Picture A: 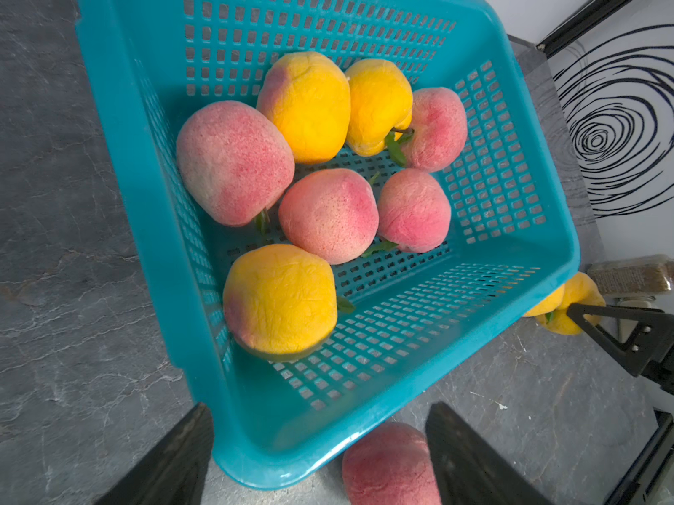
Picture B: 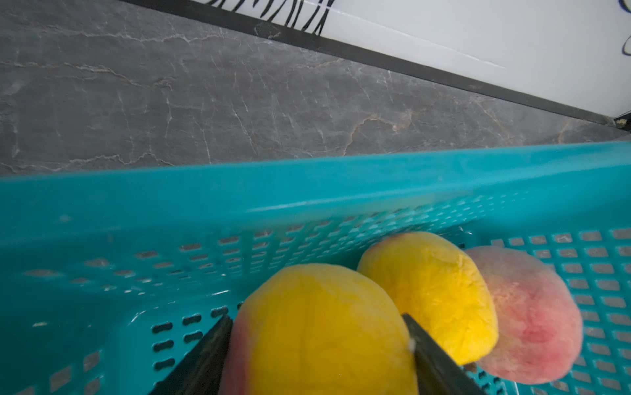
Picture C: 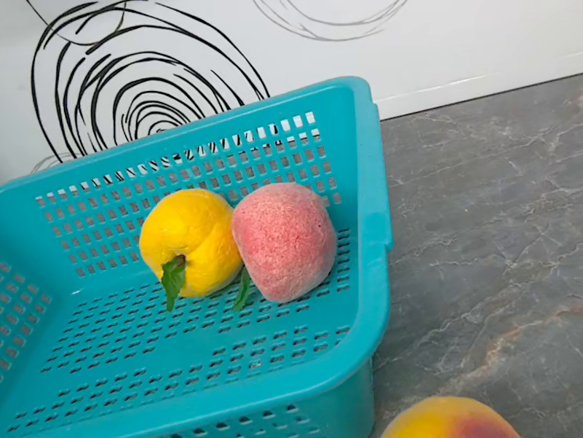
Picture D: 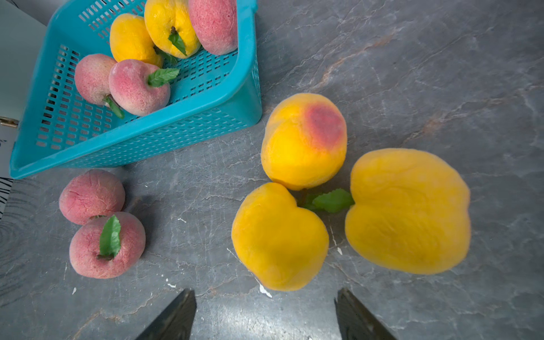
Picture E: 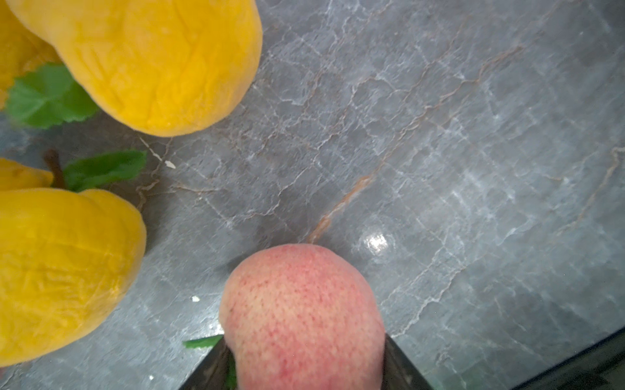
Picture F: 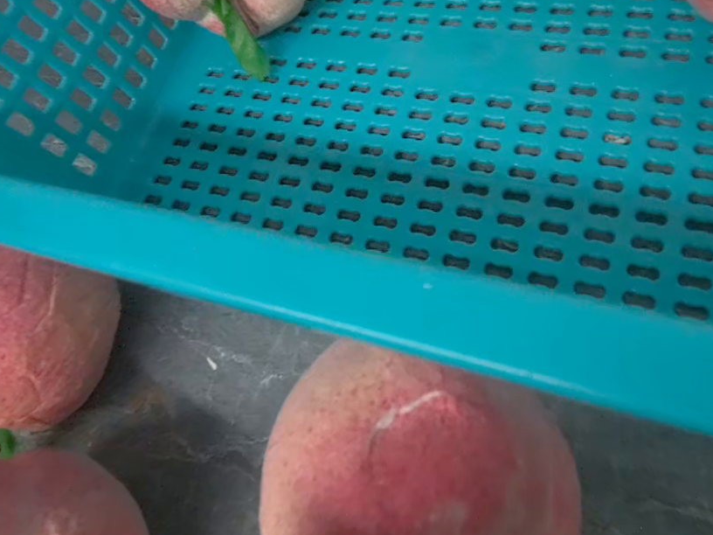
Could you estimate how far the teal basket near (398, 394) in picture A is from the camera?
6.1in
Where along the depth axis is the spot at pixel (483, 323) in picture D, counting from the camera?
5.3in
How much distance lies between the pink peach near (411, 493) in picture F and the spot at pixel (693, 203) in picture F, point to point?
5.4in
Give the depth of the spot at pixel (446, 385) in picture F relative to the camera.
4.8in
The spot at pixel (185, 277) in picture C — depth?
15.3in
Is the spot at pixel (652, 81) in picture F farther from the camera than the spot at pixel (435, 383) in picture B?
yes
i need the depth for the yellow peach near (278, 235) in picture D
5.4in
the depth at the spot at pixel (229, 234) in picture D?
8.8in
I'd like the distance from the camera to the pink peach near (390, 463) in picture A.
7.9in
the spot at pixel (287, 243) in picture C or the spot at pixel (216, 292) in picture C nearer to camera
the spot at pixel (287, 243) in picture C
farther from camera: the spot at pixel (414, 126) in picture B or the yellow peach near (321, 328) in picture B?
the spot at pixel (414, 126) in picture B
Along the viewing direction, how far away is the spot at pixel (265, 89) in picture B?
7.1in
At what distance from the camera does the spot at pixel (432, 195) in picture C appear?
15.8in
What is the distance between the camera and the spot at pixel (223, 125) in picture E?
4.9in
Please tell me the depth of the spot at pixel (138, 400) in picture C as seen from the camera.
14.4in
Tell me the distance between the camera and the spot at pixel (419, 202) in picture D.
4.1in
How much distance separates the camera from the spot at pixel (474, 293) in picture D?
5.4in
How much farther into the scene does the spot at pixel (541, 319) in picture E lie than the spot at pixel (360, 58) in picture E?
0.8in
